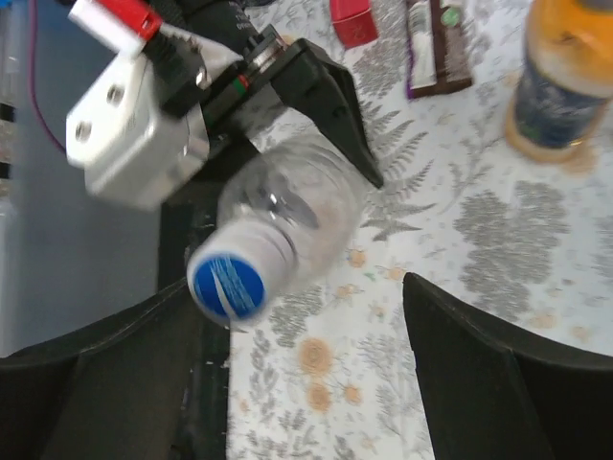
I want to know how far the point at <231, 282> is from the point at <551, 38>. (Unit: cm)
19 cm
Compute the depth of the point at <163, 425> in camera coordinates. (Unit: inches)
4 in
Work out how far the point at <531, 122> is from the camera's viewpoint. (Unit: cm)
26 cm
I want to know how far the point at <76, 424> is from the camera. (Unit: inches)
3 in
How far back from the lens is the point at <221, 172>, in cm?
21 cm
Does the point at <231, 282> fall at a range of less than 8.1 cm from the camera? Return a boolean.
False
